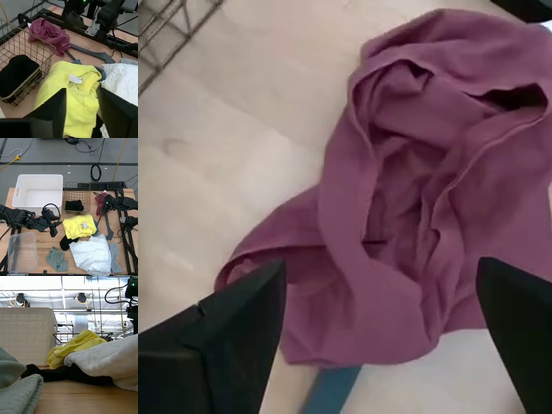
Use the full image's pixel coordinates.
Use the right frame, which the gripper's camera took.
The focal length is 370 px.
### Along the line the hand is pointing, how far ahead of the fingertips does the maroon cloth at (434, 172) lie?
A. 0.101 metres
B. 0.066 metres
A. 0.101 metres

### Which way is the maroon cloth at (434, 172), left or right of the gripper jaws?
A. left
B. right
B. right

